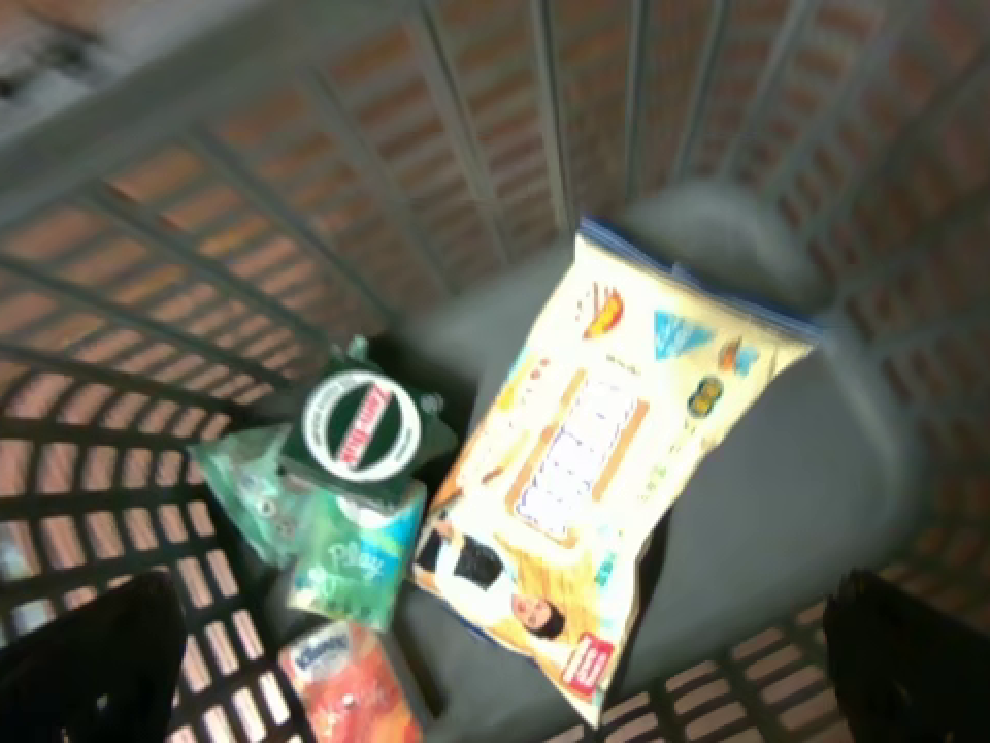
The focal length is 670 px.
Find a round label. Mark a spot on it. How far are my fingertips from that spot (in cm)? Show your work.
Where the fingertips would meet: pixel (490, 610), depth: about 9.5 cm
Round label: pixel (361, 413), depth: about 33.6 cm
Ahead = object depth - fingertip depth = 33.6 - 9.5 = 24.1 cm
Right of the fingertips: about -6.7 cm
Down from the fingertips: about -1.3 cm
Distance = sqrt(ahead^2 + right^2 + down^2) = sqrt(24.1^2 + (-6.7)^2 + (-1.3)^2) = 25.0 cm
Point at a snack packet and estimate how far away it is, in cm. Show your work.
Pixel: (654, 353)
Edges: (495, 640), (697, 287)
Size in pixels = sqrt((697 - 495)^2 + (640 - 287)^2) = 407 px
Actual size: about 20.8 cm
Distance = focal length * actual size / size in pixels = 670 * 20.8 / 407 = 34.2 cm
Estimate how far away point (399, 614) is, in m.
0.374
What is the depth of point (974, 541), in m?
0.301
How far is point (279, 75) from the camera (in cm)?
18.2
